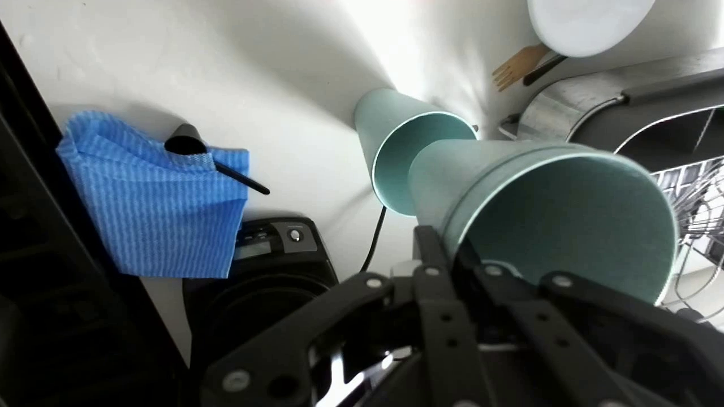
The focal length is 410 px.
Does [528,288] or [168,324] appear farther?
[168,324]

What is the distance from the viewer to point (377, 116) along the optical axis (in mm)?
323

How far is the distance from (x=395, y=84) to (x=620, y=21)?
0.225 m

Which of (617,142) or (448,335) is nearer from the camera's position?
(448,335)

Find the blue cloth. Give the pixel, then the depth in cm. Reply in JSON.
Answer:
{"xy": [164, 220], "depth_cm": 41.1}

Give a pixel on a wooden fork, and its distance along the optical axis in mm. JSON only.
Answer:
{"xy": [520, 67], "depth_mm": 437}

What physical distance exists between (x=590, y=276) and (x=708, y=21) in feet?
1.483

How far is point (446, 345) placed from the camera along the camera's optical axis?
0.088 metres

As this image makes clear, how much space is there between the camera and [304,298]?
0.427 metres

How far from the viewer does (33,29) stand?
31.8 cm

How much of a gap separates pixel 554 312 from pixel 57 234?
0.416 meters

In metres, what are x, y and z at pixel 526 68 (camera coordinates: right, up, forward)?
(0.170, 0.146, 0.439)

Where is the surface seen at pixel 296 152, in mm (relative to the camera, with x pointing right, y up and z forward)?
(-70, 54, 423)

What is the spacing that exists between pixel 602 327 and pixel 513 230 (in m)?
0.135

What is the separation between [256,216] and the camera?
447 millimetres

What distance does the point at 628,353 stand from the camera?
0.338 feet

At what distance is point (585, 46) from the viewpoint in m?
0.402

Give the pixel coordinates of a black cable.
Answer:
(375, 240)

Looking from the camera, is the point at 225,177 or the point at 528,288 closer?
the point at 528,288

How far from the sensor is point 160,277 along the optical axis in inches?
17.92
